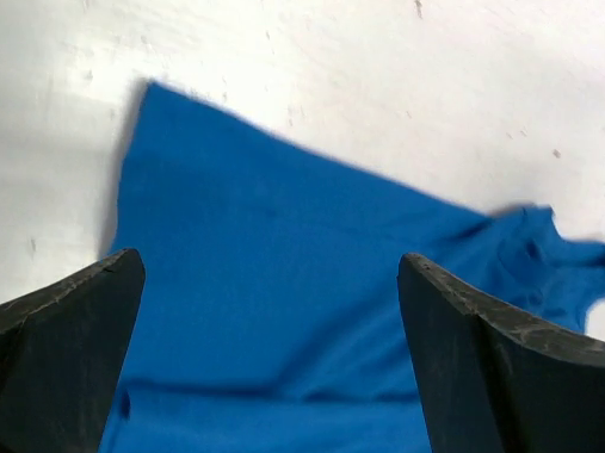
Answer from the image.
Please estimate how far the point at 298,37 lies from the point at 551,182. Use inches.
11.2 inches

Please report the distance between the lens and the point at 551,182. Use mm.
420 millimeters

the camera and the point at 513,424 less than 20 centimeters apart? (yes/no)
yes

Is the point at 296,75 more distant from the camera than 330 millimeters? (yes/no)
no

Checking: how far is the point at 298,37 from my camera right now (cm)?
25.5 centimeters

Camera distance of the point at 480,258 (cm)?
38.6 centimeters

